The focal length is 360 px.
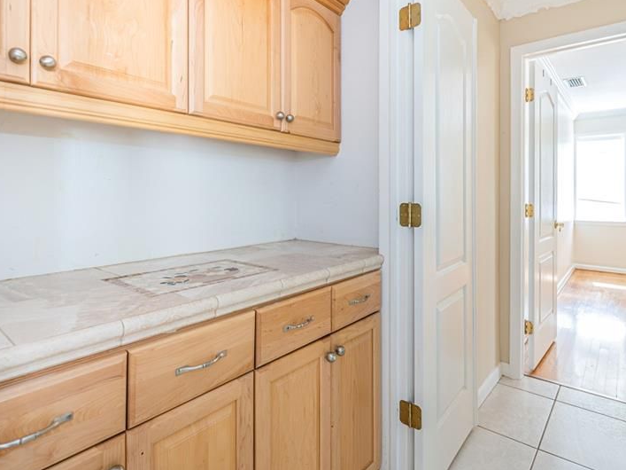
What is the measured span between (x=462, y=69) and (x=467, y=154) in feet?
1.31

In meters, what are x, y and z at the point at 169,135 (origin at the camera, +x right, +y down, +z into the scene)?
(-0.55, -0.39, 1.44)

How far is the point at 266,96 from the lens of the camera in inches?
54.5

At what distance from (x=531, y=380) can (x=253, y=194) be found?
84.4 inches

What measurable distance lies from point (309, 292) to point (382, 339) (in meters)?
0.50

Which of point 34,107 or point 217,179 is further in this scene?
point 217,179

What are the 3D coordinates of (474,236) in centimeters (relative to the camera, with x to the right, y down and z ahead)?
(82, 0, 174)

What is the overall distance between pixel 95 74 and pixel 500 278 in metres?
2.37

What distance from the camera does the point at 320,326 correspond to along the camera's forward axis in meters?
1.18

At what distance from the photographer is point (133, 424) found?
2.58 ft

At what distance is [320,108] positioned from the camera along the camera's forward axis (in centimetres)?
159

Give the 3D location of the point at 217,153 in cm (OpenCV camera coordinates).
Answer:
(-41, -36, 160)

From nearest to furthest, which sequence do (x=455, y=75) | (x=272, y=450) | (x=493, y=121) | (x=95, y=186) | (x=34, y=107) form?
(x=34, y=107), (x=272, y=450), (x=95, y=186), (x=455, y=75), (x=493, y=121)

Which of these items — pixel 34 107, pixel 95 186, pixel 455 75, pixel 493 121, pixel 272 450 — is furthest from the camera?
pixel 493 121

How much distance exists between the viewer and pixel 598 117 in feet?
16.7

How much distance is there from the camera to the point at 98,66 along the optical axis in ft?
3.21

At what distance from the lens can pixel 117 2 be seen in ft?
3.26

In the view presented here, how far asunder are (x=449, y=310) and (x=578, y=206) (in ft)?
18.1

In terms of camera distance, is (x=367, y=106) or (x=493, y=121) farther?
(x=493, y=121)

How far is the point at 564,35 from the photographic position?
1.98 m

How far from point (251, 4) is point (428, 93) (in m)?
0.73

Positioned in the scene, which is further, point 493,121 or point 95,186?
point 493,121

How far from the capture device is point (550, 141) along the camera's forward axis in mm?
2703
